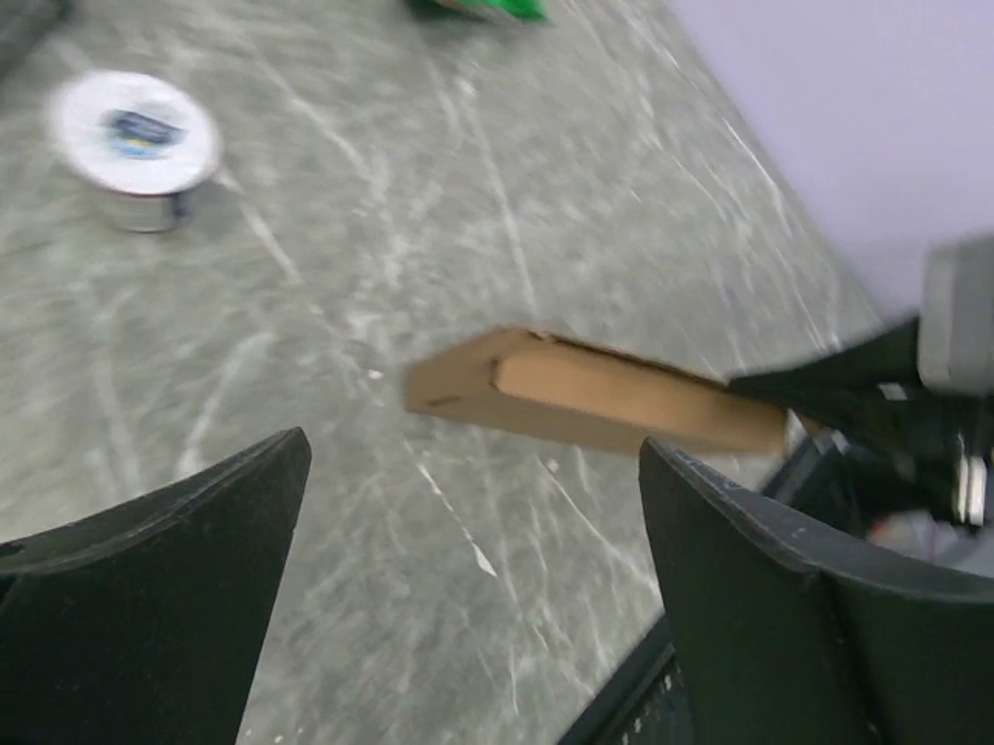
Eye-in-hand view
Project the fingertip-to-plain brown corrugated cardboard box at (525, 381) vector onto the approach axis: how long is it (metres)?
0.106 m.
